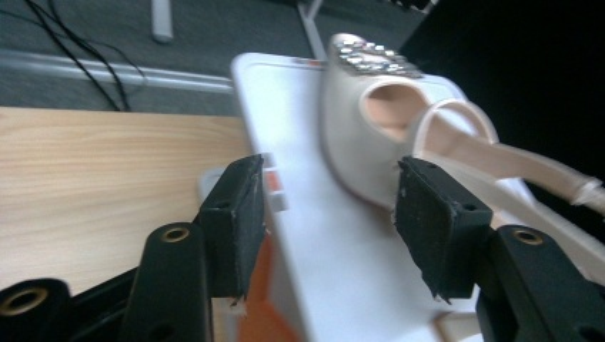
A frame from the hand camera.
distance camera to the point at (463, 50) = 46.0 in
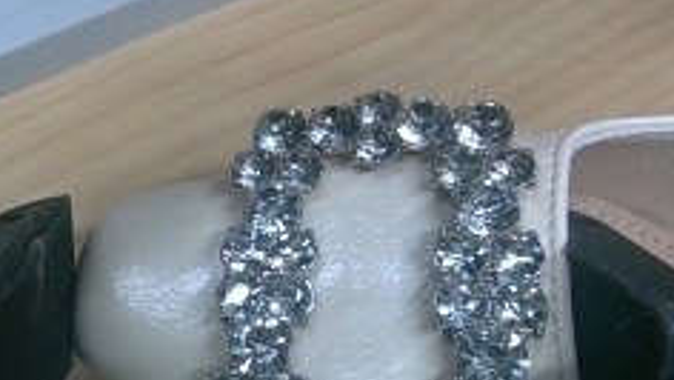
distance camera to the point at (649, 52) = 6.6 in
